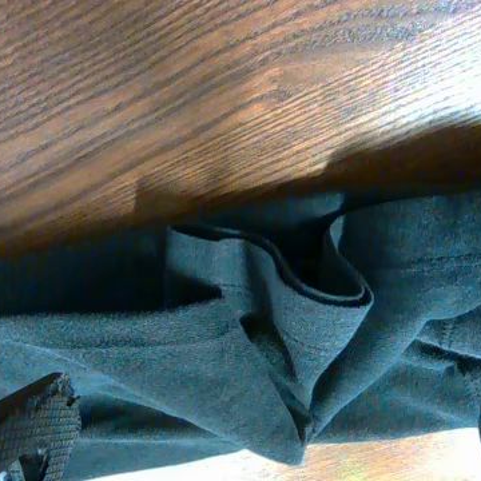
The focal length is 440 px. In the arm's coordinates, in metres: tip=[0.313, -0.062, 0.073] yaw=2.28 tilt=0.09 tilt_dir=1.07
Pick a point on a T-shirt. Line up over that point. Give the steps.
T-shirt: at (273, 356)
Where the gripper would land: (274, 251)
Error right in the picture ≈ -0.001 m
Error up in the picture ≈ -0.046 m
Picture right, in the arm's axes = (cos(yaw), sin(yaw)) = (cos(2.28), sin(2.28)) = (-0.651, 0.759)
Picture up, in the arm's axes = (-sin(yaw), cos(yaw)) = (-0.759, -0.651)
Move = error right × picture right + error up × picture up = -0.001 × (-0.651, 0.759) + (-0.046) × (-0.759, -0.651) = (0.036, 0.029) m
New position = tip + move = (0.313, -0.062) + (0.036, 0.029) = (0.349, -0.033) m
Length of the move = √(0.036² + 0.029²) = 0.046 m
Lined up before moving (within 0.02 m)? 0.046 ≥ 0.02, so no
